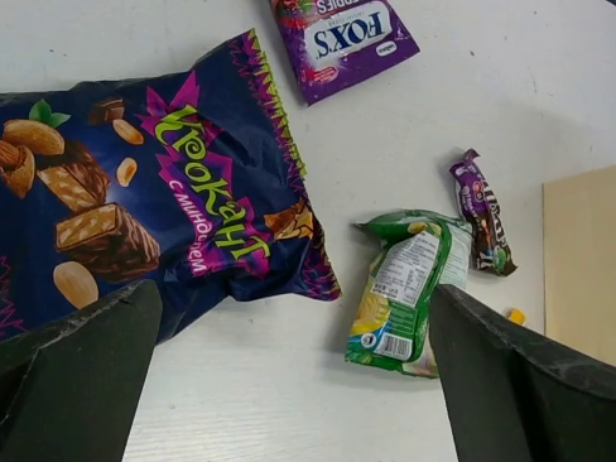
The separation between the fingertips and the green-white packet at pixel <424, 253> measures 26 cm.
